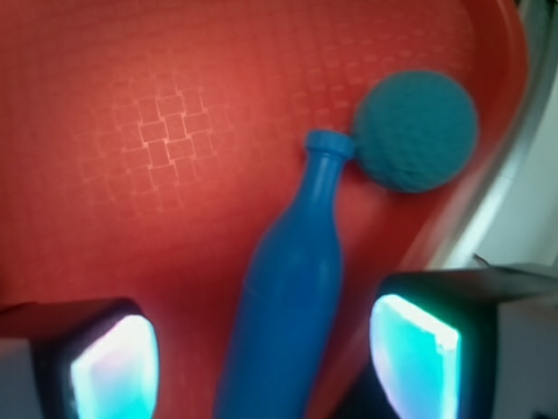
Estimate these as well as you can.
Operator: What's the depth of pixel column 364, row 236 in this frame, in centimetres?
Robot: About 13 centimetres.
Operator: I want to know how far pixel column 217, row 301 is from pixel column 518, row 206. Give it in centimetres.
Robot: That's roughly 16 centimetres.
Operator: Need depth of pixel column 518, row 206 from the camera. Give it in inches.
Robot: I'd say 6 inches.
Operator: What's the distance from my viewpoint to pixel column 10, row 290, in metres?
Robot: Estimated at 0.11 metres.
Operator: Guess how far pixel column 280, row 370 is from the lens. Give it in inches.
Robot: Its depth is about 4 inches.
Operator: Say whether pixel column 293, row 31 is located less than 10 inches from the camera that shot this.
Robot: Yes
